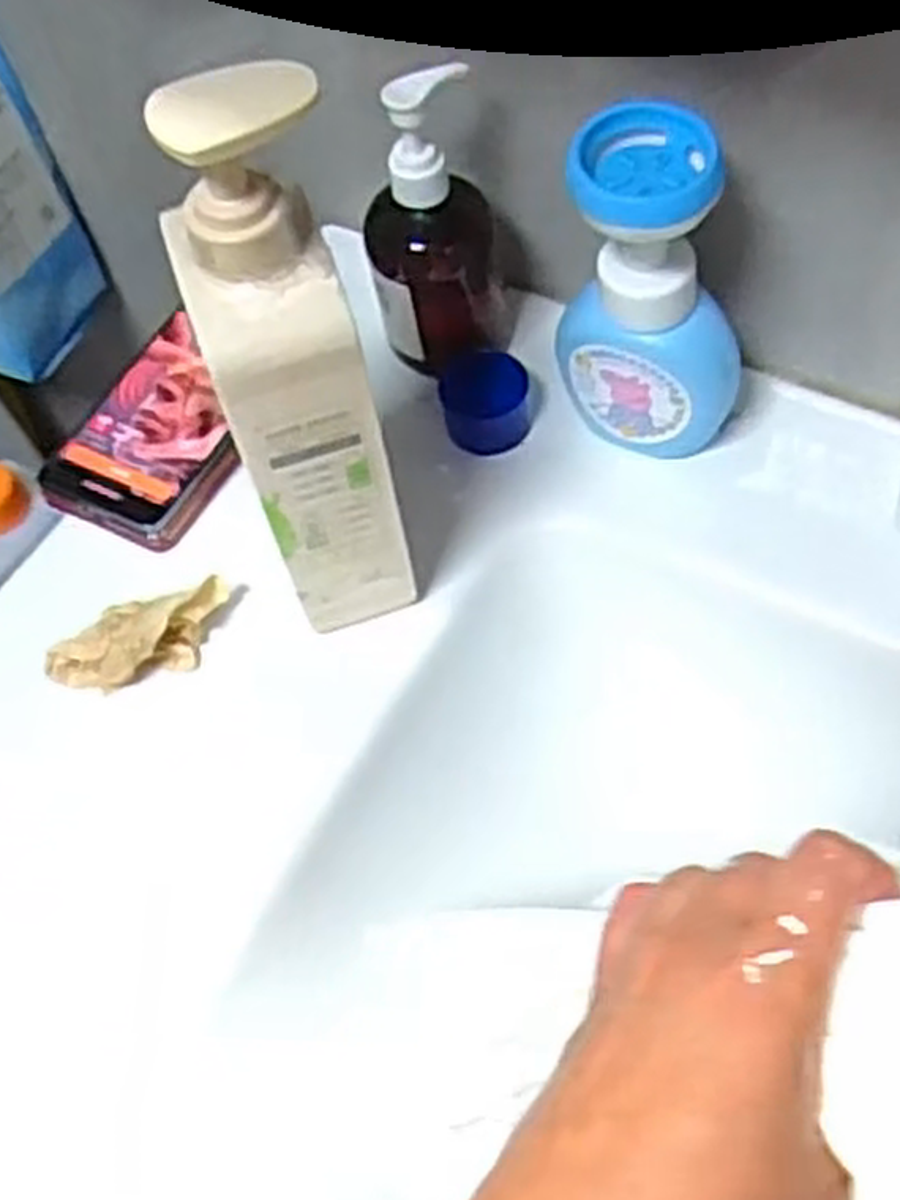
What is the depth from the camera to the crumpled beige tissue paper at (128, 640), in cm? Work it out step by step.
Edge pixels: (44, 662), (230, 603)
True size across the view: about 9.0 cm
Apparent size = sqrt((230 - 44)^2 + (662 - 603)^2) = 195 px
Focal length: about 1260 px
Distance from the camera = focal length * true size / apparent size = 1260 * 9.0 / 195 = 58.2 cm
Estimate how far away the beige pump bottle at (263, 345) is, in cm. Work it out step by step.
Edge pixels: (227, 65), (336, 630)
True size across the view: about 22.9 cm
Apparent size = sqrt((336 - 227)^2 + (630 - 65)^2) = 575 px
Distance from the camera = focal length * true size / apparent size = 1260 * 22.9 / 575 = 50.2 cm
